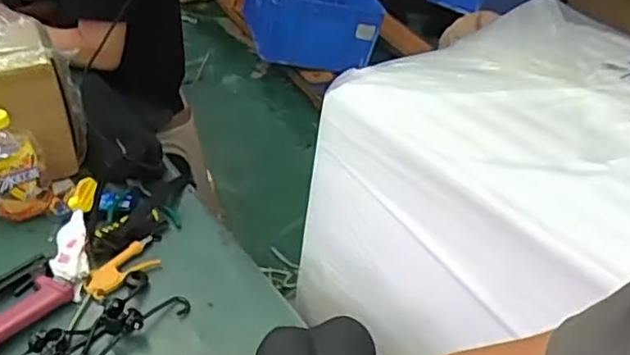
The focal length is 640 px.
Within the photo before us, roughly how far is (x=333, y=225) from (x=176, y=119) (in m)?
0.908

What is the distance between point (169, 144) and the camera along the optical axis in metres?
1.839

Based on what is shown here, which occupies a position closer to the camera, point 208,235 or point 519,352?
point 519,352

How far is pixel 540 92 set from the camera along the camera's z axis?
0.940 meters

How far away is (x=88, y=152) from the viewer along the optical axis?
1.225 metres

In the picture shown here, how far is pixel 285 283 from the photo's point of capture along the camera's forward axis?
192.5 cm

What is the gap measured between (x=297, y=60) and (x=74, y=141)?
64.94 inches

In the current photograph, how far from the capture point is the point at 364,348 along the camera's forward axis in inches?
34.06

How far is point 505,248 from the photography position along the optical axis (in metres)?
0.777

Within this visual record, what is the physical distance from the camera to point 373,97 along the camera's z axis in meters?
0.912

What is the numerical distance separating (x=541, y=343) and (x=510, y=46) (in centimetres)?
72.4

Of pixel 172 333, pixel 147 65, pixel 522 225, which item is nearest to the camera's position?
pixel 522 225

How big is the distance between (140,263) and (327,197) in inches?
12.69

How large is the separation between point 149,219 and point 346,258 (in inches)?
13.81

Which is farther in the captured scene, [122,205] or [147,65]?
[147,65]

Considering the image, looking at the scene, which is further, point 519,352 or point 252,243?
point 252,243

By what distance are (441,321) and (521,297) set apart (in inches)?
5.70

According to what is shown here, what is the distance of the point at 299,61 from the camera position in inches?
107.33

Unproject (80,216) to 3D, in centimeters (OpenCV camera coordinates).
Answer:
(-38.6, 6.5, 105.0)

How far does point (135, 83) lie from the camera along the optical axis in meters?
1.683

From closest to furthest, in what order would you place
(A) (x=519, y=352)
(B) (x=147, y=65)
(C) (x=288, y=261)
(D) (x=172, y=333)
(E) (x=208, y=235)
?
1. (A) (x=519, y=352)
2. (D) (x=172, y=333)
3. (E) (x=208, y=235)
4. (B) (x=147, y=65)
5. (C) (x=288, y=261)

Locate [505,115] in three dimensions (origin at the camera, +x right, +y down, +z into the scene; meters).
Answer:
(0.262, -0.086, 0.898)

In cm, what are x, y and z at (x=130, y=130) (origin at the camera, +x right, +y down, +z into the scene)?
(-35.8, -9.1, 124.1)
